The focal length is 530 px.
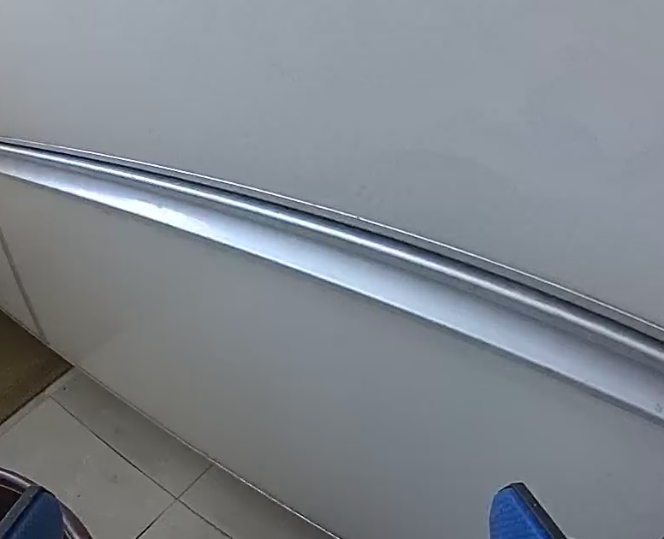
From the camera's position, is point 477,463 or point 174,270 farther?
point 174,270

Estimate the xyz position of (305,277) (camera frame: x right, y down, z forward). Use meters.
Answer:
(-0.014, 0.004, 0.290)

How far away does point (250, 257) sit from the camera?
0.31 meters

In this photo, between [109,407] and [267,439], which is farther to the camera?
[109,407]

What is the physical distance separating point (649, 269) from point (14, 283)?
0.71 m

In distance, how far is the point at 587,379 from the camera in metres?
0.21

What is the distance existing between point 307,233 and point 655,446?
203 millimetres

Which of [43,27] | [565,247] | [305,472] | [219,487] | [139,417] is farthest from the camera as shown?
[139,417]

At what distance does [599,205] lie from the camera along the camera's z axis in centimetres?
18.1

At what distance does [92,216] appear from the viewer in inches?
15.95

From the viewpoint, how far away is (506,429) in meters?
0.26

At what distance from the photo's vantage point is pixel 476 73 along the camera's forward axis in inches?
7.30

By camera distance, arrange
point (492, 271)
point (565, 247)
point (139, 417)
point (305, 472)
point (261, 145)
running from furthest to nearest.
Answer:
point (139, 417)
point (305, 472)
point (261, 145)
point (492, 271)
point (565, 247)

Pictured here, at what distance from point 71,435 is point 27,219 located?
331mm

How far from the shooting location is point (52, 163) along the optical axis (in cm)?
39.6

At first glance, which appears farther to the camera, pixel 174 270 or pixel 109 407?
pixel 109 407

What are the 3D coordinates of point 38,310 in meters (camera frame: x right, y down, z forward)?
(-0.386, 0.046, 0.623)

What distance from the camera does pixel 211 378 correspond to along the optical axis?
1.379 ft

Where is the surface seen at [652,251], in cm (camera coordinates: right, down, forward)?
(12.2, -1.1, 17.5)

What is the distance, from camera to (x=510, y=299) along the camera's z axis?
8.61 inches

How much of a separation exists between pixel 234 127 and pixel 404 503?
10.73 inches

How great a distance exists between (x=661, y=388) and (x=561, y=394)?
50mm

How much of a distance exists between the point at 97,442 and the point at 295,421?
0.41 meters
